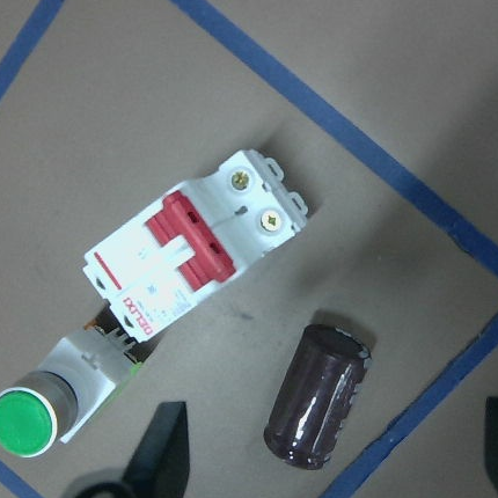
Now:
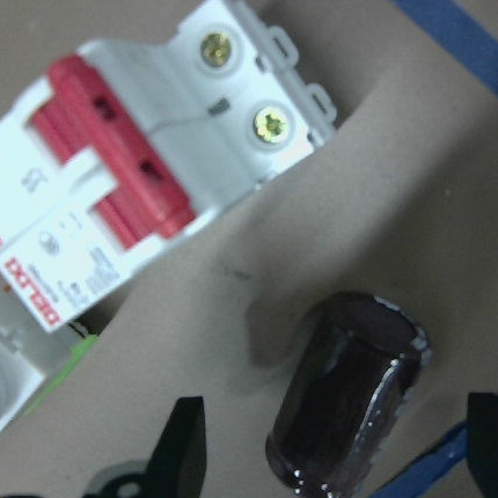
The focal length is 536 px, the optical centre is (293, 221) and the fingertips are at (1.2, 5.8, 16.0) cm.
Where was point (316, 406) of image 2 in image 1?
[299, 397]
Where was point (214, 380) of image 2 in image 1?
[225, 392]
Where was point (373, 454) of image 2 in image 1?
[337, 431]
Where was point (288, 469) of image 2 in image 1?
[282, 445]
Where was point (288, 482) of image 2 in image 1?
[282, 453]
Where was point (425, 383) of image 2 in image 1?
[370, 387]
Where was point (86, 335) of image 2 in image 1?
[136, 362]
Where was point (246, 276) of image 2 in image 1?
[249, 317]
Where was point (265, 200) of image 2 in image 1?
[264, 266]
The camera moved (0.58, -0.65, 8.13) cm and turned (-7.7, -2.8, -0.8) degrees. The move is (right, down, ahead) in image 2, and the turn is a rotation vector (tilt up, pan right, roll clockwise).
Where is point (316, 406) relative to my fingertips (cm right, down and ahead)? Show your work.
Same point in image 1: (299, 397)
Lens distortion: small
Without the rotation = (299, 397) rotated by (7.7, 2.8, 0.8) degrees = (323, 321)
Parallax in y = 321 − 406 = -85 px
Pixels from centre = 321 − 221 = 100 px
Depth = (focal length × move down − pixels from centre × move ahead) ÷ parallax = (536 × (-0.65) − 100 × 8.13) ÷ (-85) = (-348.4 − 813) ÷ (-85) = -1161.4 ÷ (-85) = 13.7 cm
Right of the camera = (x − centre x) × depth ÷ focal length = (316 − 293) × 13.7 ÷ 536 = 0.6 cm
Down from the camera = (y − centre y) × depth ÷ focal length = (406 − 221) × 13.7 ÷ 536 = 4.7 cm
From the fingertips = (right, down, depth) − fingertips = (0.6, 4.7, 13.7) − (1.2, 5.8, 16.0) = (-0.6, -1.1, -2.3) cm
If I closed now, would that point be between the fingertips? maybe
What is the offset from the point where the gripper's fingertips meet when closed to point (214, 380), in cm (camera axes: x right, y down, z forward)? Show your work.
Same point in image 1: (225, 392)
Lens distortion: small
Without the rotation = (225, 392) rotated by (7.7, 2.8, 0.8) degrees = (251, 314)
Parallax in y = 314 − 380 = -66 px
Pixels from centre = 314 − 221 = 93 px
Depth = (focal length × move down − pixels from centre × move ahead) ÷ parallax = (536 × (-0.65) − 93 × 8.13) ÷ (-66) = (-348.4 − 756.09) ÷ (-66) = -1104.49 ÷ (-66) = 16.7 cm
Right of the camera = (x − centre x) × depth ÷ focal length = (214 − 293) × 16.7 ÷ 536 = -2.5 cm
Down from the camera = (y − centre y) × depth ÷ focal length = (380 − 221) × 16.7 ÷ 536 = 5.0 cm
From the fingertips = (right, down, depth) − fingertips = (-2.5, 5.0, 16.7) − (1.2, 5.8, 16.0) = (-3.7, -0.8, 0.7) cm
If I closed now, would that point be between the fingertips? maybe
